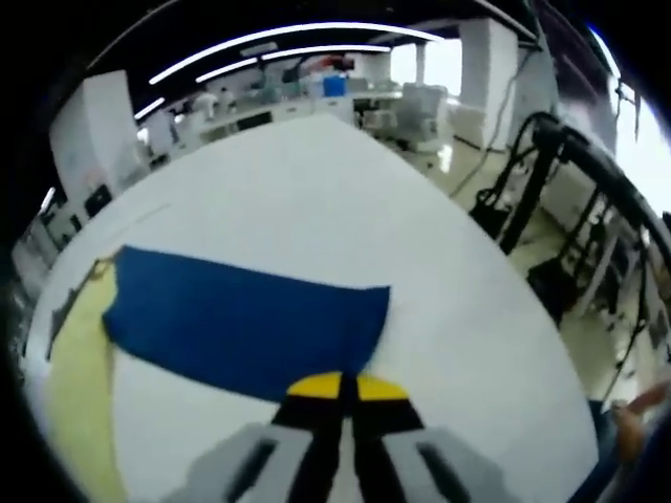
Comparing how far the point at (461, 437) and the blue sleeve seen at (241, 314) are from the camera, the farther is the blue sleeve seen at (241, 314).
When the point at (217, 227) and the point at (415, 93) are compared by distance to the camera, the closer is the point at (217, 227).
Between the point at (166, 244) and the point at (450, 146), the one closer to the camera is the point at (166, 244).
Of the point at (427, 435) and the point at (377, 177), the more distant from the viewpoint is the point at (377, 177).
The point at (166, 244) and the blue sleeve seen at (241, 314) sit about 208 mm from each other.
Between the point at (427, 435) and the point at (415, 93), the distance is 2640 mm.
As the crow flies, the point at (377, 177) to the point at (217, 227) is 226 mm.
